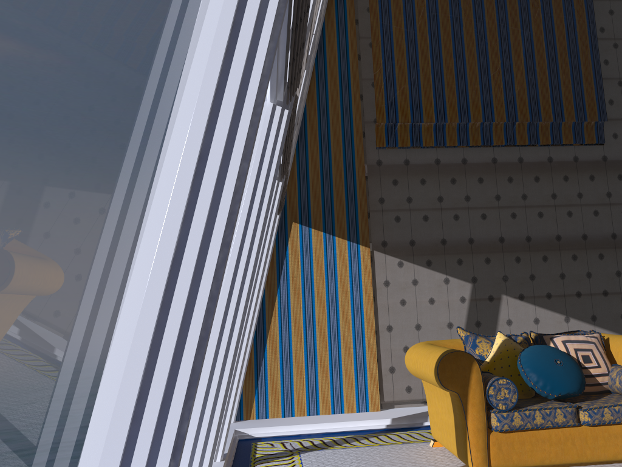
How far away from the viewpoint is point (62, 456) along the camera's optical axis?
59.1ft

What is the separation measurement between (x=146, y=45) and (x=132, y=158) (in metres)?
5.07

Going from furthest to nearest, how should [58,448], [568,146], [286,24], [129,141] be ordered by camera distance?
1. [129,141]
2. [58,448]
3. [568,146]
4. [286,24]

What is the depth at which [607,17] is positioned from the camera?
6.47m

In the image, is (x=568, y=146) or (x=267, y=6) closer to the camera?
(x=267, y=6)

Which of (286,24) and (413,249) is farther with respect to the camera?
(413,249)

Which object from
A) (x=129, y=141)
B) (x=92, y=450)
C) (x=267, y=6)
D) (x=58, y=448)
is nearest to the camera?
(x=267, y=6)

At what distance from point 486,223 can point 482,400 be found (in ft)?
9.20

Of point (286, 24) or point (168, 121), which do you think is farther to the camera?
point (168, 121)

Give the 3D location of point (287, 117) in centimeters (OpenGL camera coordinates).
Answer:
(-18, 62, -275)

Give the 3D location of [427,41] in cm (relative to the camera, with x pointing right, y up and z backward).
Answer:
(117, 221, -603)

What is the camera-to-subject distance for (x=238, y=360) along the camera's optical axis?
13.1 feet

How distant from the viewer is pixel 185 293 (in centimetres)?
108

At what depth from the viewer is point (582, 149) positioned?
6195 mm

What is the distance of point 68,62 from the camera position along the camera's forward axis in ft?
71.8

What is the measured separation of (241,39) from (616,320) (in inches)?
237

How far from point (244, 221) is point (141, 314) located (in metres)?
1.58

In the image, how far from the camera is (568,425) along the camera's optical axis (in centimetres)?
358

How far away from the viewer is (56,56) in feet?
71.5

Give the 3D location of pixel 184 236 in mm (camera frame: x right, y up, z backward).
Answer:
(-281, 5, -1096)

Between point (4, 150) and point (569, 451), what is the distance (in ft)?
71.8

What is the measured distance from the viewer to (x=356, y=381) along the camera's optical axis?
5.56m

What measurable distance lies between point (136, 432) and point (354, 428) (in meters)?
4.32
